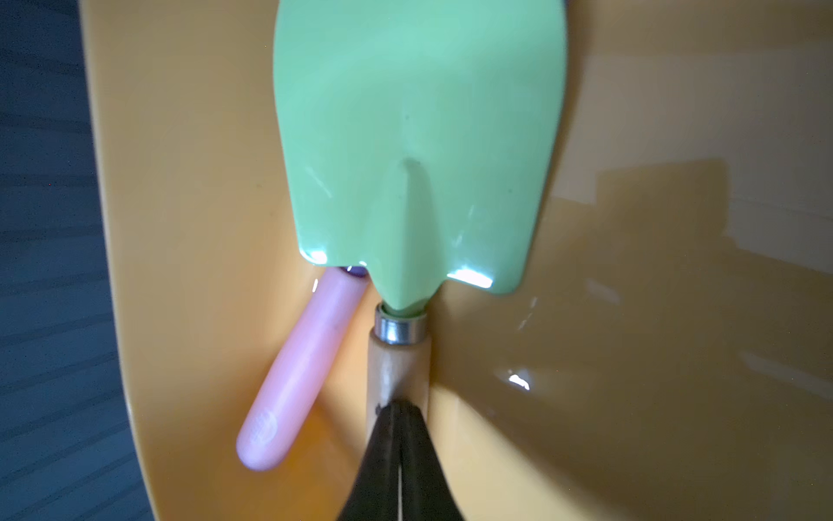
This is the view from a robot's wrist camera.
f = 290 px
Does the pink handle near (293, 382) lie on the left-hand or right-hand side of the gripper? Left
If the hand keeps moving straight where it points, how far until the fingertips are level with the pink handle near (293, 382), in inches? ~1.0 inches
